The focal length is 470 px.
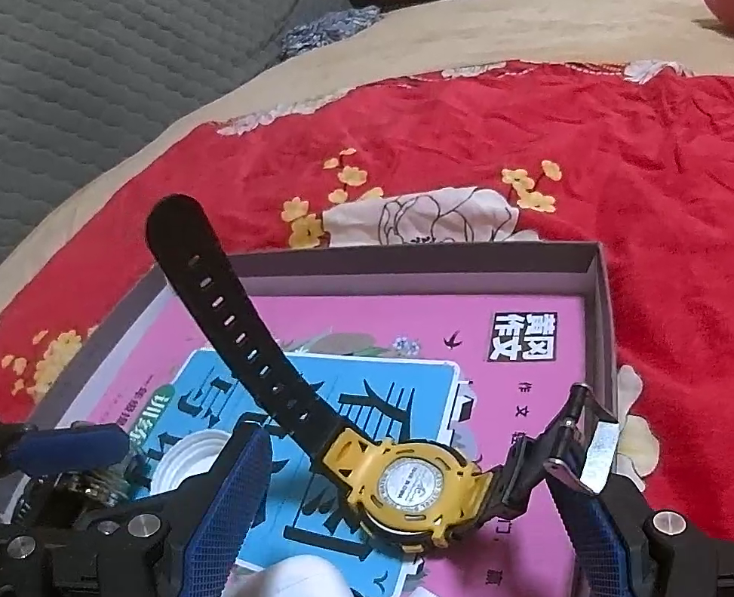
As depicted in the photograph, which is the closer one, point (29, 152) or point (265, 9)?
point (29, 152)

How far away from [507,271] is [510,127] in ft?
0.744

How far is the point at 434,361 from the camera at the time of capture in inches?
8.44

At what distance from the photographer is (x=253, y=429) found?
0.111 m

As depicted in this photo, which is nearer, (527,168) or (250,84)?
(527,168)

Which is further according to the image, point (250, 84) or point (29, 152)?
point (250, 84)

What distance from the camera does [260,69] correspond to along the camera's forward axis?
3.890ft

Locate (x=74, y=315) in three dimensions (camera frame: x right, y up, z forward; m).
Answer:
(-0.264, -0.014, 0.360)

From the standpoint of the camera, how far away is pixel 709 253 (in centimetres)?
21.1

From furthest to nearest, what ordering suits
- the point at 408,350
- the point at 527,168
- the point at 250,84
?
the point at 250,84
the point at 527,168
the point at 408,350

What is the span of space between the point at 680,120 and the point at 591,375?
0.978 ft

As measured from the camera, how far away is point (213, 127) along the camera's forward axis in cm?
68.5

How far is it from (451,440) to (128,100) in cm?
98.7

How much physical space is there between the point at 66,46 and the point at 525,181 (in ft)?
3.041

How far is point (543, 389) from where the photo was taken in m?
0.182

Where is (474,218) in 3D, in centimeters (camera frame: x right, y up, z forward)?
(6.7, 5.1, 28.6)

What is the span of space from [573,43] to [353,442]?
2.435 ft

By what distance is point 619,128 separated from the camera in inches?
13.71

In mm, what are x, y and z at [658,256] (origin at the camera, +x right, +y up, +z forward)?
(162, 24, 224)

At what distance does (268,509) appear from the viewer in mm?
177

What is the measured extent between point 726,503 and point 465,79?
0.519 meters

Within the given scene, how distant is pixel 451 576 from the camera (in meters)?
0.136

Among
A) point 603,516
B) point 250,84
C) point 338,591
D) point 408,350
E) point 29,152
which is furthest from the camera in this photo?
point 250,84
